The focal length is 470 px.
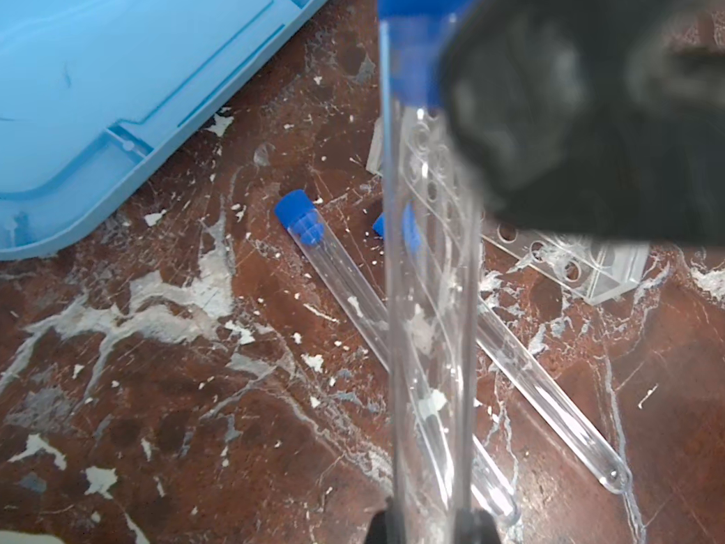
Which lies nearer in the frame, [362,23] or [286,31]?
[286,31]

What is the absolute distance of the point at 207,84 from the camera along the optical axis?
0.226 m

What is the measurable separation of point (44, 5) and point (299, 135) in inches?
4.56

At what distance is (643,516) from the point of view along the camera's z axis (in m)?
0.201

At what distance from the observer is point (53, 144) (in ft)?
0.693

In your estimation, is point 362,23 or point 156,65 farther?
point 362,23

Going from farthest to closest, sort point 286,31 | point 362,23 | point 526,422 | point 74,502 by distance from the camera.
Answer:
point 362,23
point 286,31
point 526,422
point 74,502

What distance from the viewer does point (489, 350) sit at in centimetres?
21.4

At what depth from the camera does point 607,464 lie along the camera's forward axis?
20.5 cm

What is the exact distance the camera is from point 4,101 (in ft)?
0.701

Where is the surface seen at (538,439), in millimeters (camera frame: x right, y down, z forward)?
(82, 72, 206)

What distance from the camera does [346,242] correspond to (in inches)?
8.67

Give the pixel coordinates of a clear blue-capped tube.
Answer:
[429, 261]

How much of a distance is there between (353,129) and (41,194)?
0.130 meters

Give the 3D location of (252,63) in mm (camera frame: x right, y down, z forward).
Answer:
(-47, -88, 223)

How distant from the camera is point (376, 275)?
21.8 cm

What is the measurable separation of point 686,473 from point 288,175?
0.771 ft
